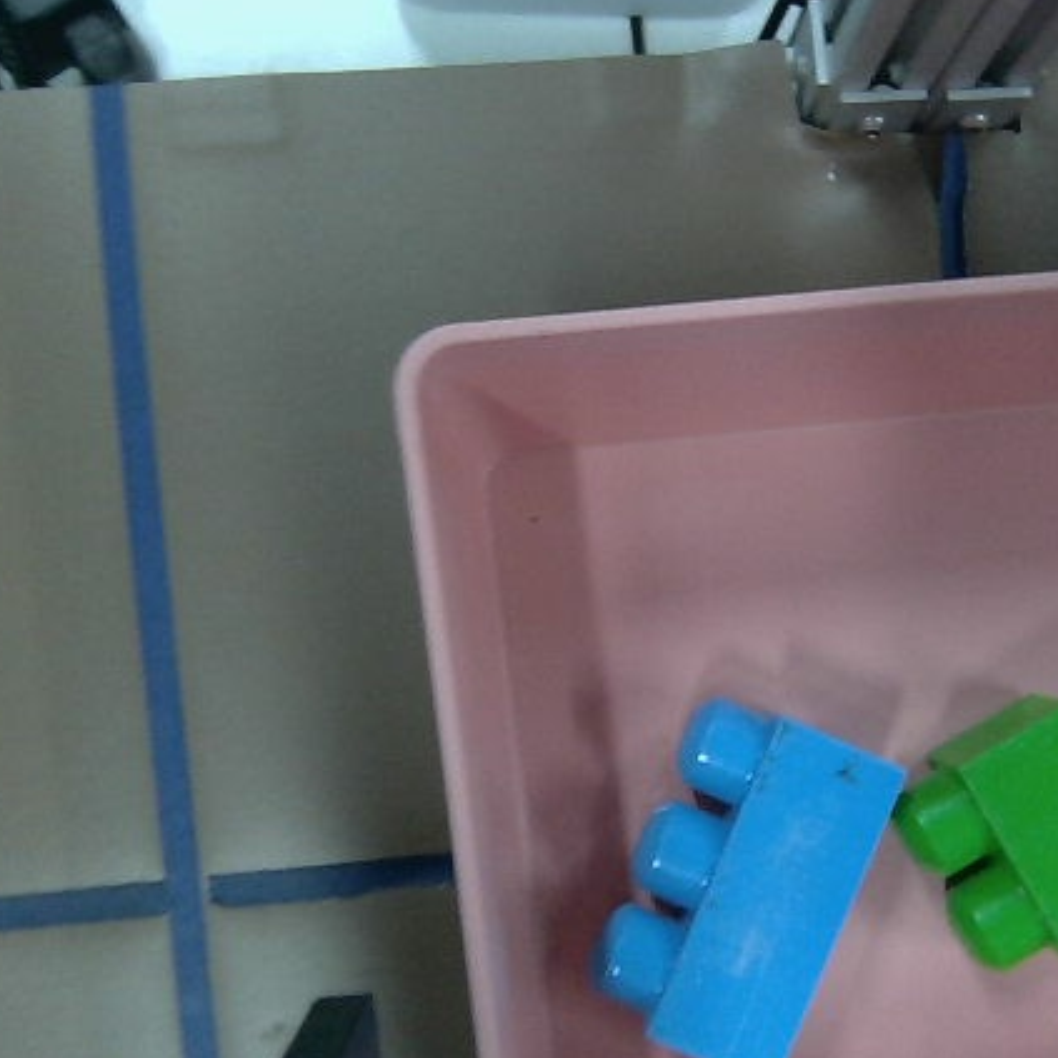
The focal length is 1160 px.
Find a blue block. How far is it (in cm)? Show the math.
Pixel: (761, 876)
Endpoints: (673, 1047), (807, 729)
Span in pixels = √((807 - 673)² + (1047 - 729)²) = 345 px
Actual span ≈ 9.1 cm
Depth = focal length · actual span / span in pixels = 1160 · 9.1 / 345 = 30.6 cm
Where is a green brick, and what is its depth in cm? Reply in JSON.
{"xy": [1024, 816], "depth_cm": 31.3}
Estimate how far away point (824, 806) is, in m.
0.310
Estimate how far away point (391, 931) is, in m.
0.337
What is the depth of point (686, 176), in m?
0.351
